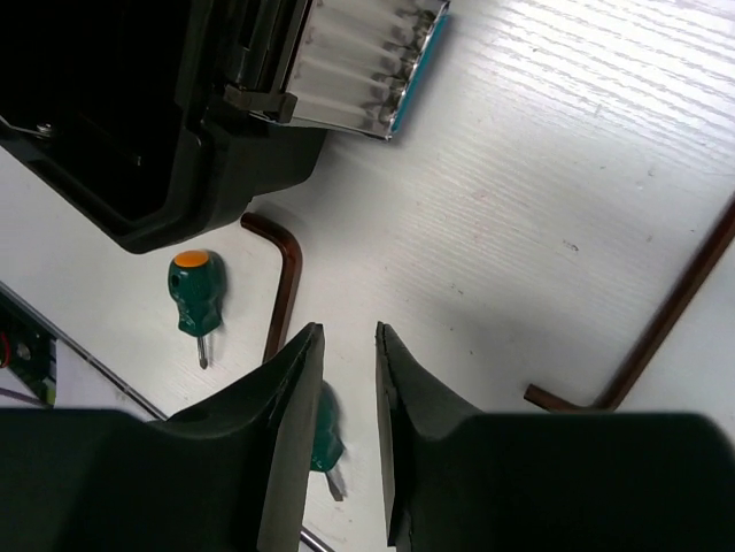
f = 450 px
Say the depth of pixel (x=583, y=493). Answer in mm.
~30 millimeters
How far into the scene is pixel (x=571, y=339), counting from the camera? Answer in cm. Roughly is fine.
~22 centimeters
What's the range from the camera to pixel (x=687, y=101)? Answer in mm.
~176 millimeters
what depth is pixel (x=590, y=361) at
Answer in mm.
~222 millimeters
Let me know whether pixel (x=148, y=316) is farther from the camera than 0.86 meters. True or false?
false
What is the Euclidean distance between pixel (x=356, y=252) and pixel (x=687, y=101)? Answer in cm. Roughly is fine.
~17 centimeters
